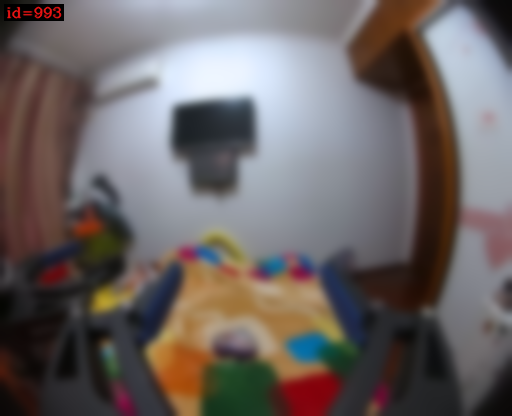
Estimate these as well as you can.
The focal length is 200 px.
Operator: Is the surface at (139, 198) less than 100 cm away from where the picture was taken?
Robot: no
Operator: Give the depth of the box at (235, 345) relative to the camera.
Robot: 37 cm
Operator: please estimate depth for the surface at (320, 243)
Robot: 170 cm
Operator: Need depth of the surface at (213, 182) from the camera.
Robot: 158 cm
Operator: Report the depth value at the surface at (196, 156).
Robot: 155 cm
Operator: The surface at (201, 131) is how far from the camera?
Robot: 152 cm
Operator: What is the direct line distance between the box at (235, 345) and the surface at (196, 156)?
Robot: 146 cm
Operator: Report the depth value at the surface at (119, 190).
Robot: 169 cm
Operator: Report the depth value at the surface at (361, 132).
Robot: 154 cm
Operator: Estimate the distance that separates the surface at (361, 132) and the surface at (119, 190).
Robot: 243 cm
